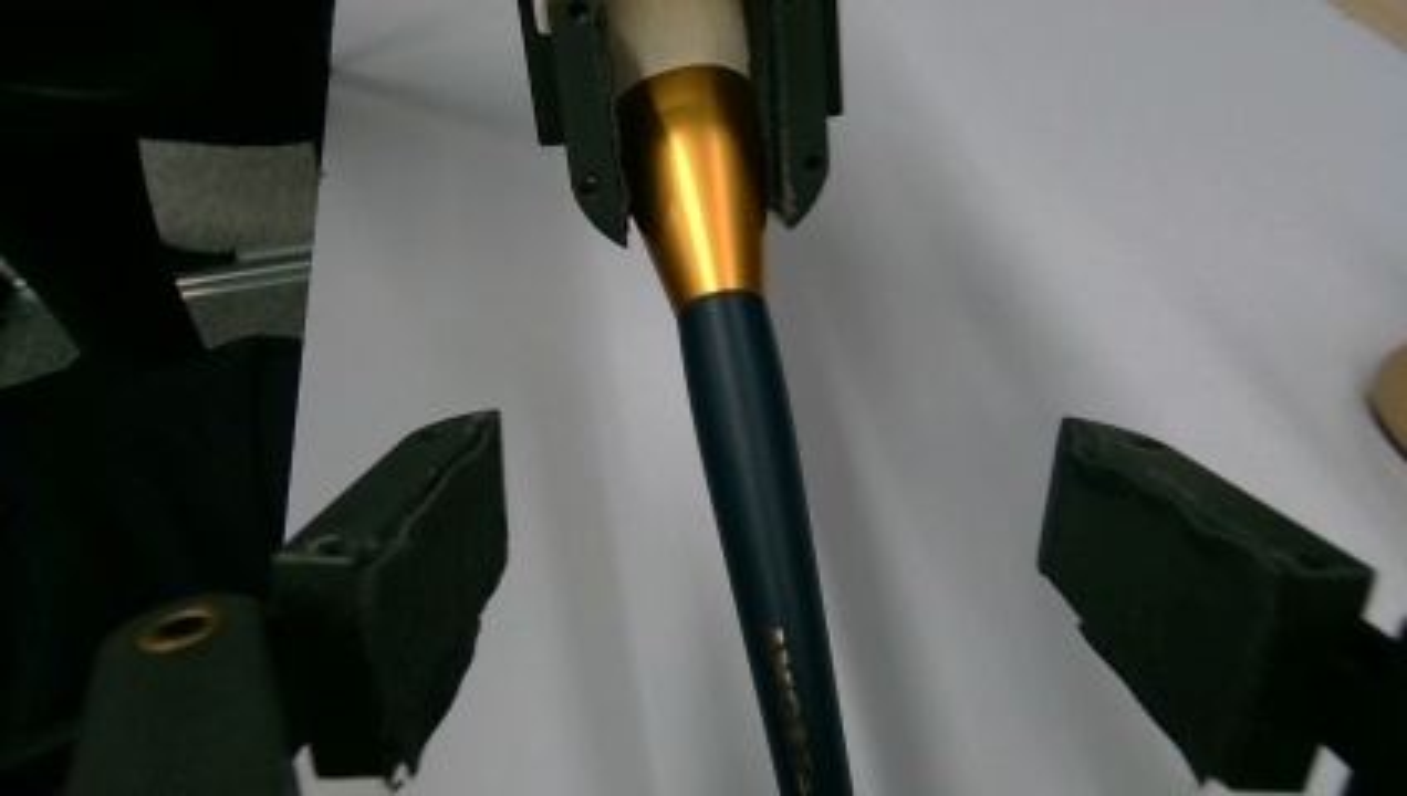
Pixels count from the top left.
The gold ferrule has a width of 2.2 centimetres.
The z-distance from the camera to the tapering black handle is 11.3 centimetres.
The depth of the gold ferrule is 12.5 centimetres.
